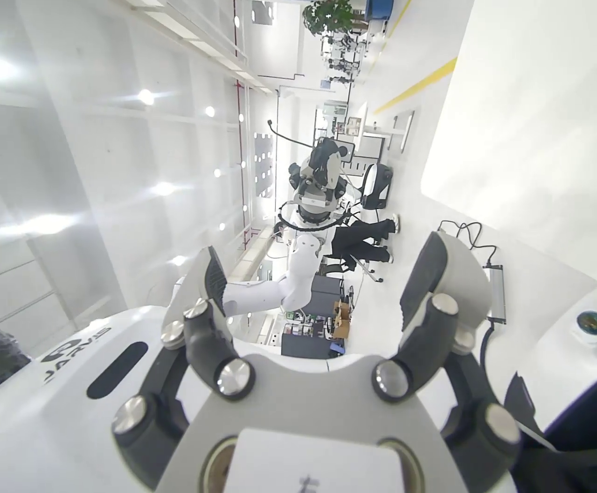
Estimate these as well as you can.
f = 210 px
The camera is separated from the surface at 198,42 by 5.05 meters.
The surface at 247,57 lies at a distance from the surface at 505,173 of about 8.41 meters.
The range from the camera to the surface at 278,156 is 7.37 meters.
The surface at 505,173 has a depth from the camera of 0.35 meters.
